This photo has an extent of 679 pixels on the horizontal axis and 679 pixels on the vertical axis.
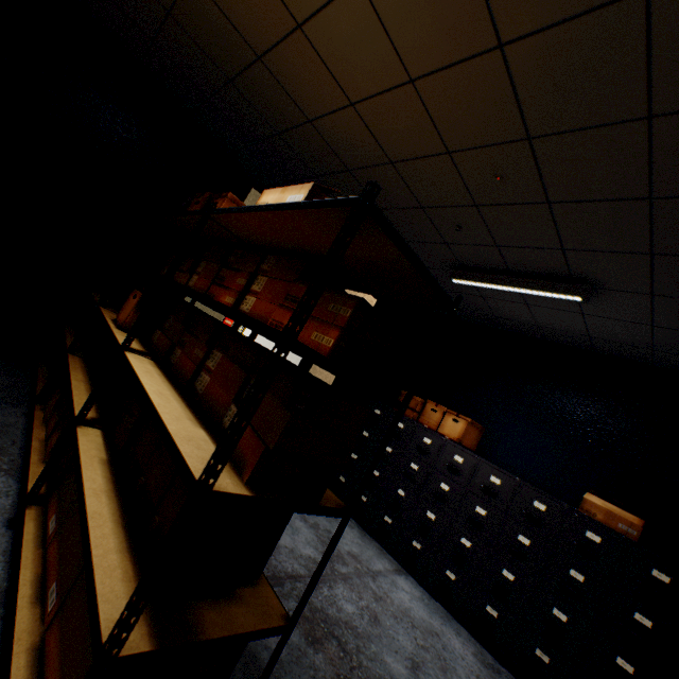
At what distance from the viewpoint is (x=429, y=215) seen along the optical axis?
116 inches

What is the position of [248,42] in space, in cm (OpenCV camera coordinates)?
(-59, -192, 219)

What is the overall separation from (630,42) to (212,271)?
85.4 inches

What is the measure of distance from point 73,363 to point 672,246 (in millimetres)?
3928

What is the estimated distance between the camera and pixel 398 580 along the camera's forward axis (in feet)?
10.1

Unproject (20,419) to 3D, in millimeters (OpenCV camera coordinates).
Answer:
(-2274, 571, 2422)

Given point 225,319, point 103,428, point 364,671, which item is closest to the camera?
point 103,428

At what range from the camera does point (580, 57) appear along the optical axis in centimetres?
139

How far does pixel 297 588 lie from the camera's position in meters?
2.24

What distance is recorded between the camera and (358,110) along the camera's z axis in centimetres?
226

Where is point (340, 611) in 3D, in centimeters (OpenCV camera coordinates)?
(0, 180, 224)

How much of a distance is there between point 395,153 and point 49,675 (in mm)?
3033

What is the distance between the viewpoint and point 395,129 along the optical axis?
225 centimetres

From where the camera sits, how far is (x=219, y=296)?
74.0 inches

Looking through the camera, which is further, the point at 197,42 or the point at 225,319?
the point at 225,319

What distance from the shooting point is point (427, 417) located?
4.05 meters

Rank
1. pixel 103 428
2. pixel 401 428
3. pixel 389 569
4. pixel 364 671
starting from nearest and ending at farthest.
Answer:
pixel 103 428 < pixel 364 671 < pixel 389 569 < pixel 401 428

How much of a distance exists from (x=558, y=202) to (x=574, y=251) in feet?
1.72

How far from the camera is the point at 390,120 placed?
2.19 metres

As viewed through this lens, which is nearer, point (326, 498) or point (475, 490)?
point (326, 498)

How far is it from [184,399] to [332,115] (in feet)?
7.16

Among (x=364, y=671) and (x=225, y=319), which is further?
(x=225, y=319)

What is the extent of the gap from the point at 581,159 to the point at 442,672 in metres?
3.19
